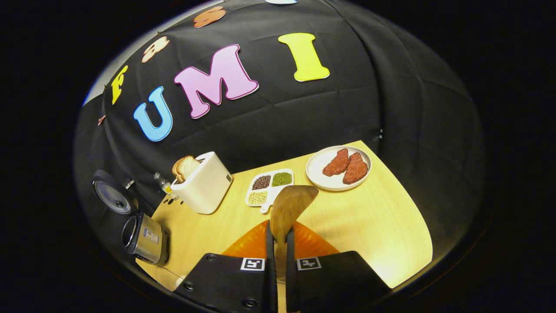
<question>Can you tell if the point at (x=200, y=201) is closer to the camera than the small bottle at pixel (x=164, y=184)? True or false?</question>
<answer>True.</answer>
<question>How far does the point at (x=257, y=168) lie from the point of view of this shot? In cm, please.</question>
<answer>55.6 cm.</answer>
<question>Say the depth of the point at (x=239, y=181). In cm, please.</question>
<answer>53.1 cm.</answer>
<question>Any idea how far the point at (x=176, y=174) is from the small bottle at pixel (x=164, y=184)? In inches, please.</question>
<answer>11.7 in.</answer>
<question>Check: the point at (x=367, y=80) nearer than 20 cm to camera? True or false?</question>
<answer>False.</answer>
